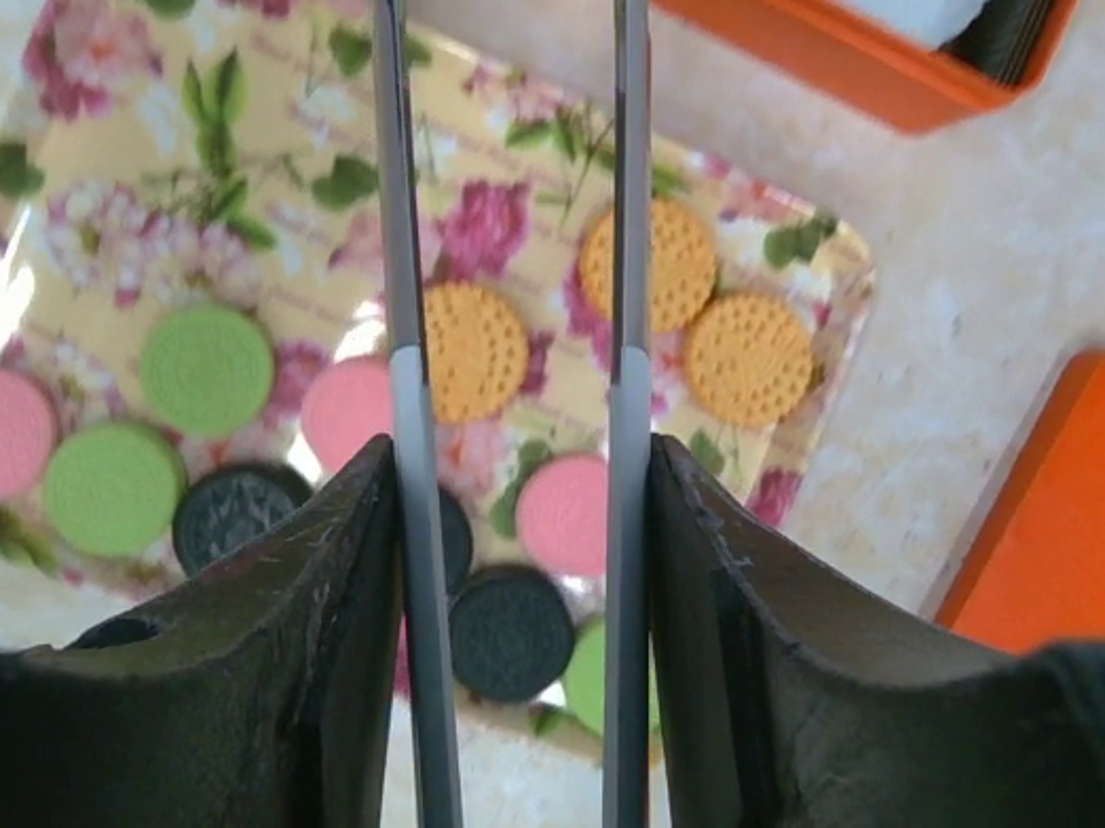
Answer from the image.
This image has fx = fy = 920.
the floral tray at (x=172, y=178) ↔ the green cookie at (x=117, y=478) distance - 10.2 cm.
the green cookie at (x=117, y=478)_width - 4.3 cm.
required jaw opening for the orange cookie at (x=744, y=358) - 4.8 cm.
